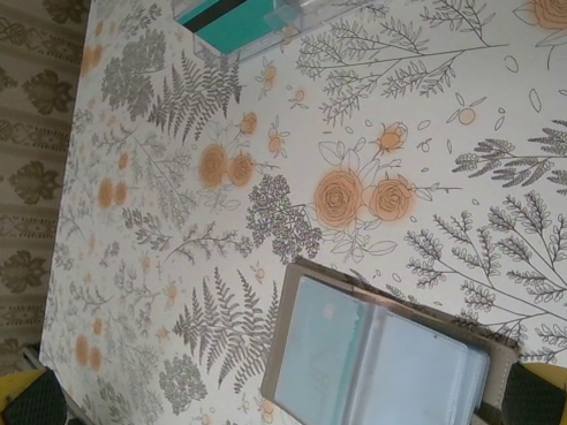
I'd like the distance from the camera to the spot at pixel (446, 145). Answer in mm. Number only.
259
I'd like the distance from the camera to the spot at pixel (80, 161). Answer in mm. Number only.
623
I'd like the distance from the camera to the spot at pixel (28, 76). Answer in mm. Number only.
666
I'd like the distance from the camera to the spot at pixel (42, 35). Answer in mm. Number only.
672
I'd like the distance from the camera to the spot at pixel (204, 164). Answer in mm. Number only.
420
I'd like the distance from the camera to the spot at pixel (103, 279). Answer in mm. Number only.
543
